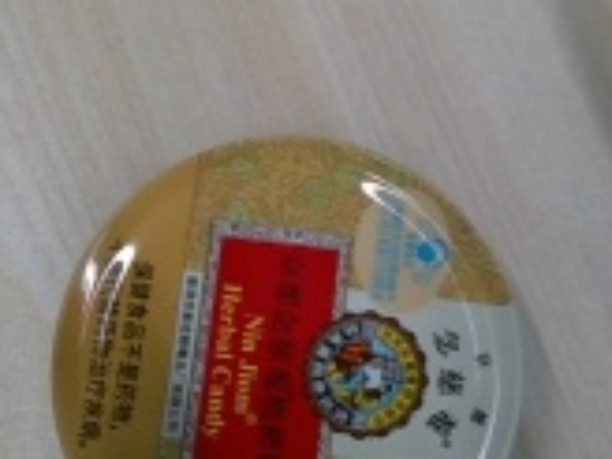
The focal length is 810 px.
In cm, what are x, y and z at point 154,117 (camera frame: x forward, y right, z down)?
(15.1, -2.8, -2.1)

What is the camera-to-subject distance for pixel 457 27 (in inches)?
6.14

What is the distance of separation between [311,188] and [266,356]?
0.086ft

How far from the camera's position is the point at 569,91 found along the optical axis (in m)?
0.154

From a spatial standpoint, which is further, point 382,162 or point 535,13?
point 535,13

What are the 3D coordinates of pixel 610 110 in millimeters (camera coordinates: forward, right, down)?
(153, 57, -23)

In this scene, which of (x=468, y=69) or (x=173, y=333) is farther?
(x=468, y=69)

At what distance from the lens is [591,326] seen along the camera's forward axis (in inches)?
5.75

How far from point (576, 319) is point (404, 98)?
51mm

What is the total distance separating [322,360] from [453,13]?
75 mm

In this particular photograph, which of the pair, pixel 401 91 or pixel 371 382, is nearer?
pixel 371 382

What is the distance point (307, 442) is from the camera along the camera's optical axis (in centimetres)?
11.8

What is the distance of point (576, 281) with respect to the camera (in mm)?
147

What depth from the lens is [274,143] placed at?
126 millimetres

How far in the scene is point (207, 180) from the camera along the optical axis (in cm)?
12.4

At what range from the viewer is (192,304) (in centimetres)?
12.1

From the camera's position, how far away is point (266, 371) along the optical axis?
12.0cm

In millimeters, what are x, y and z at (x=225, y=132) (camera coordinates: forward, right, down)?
(151, -15, -18)

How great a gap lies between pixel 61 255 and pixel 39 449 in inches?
1.34

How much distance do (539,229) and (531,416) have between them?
3.3cm

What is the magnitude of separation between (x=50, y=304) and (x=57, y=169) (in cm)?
2.5
